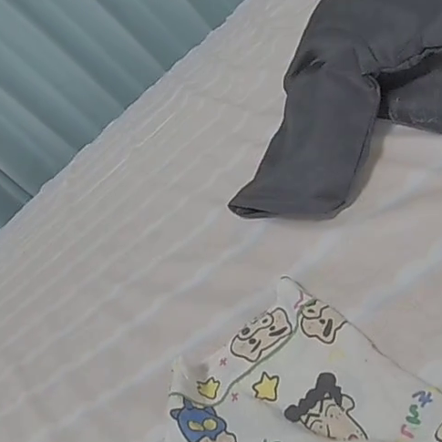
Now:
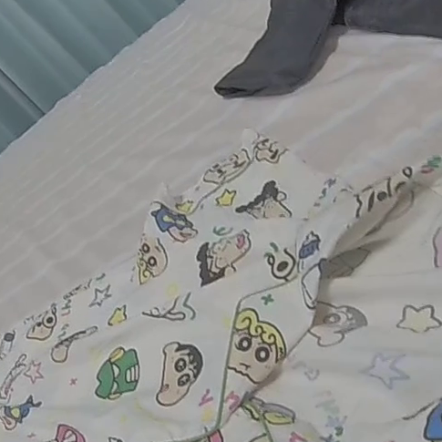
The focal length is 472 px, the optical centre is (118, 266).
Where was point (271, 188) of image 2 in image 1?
[328, 383]
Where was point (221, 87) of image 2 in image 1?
[238, 204]
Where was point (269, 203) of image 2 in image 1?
[330, 410]
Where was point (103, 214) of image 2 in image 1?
[105, 371]
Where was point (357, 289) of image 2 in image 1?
out of view
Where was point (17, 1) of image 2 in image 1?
out of view
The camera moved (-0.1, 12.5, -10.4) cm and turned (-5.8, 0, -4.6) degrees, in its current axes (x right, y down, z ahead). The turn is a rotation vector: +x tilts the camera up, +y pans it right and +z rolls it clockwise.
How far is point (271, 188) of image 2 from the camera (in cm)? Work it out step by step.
Match in image 1: (328, 383)
Lens distortion: too large to triangulate
Estimated depth ≈ 39.2 cm
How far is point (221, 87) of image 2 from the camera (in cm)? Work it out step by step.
Match in image 1: (238, 204)
Lens distortion: too large to triangulate
Estimated depth ≈ 55.4 cm
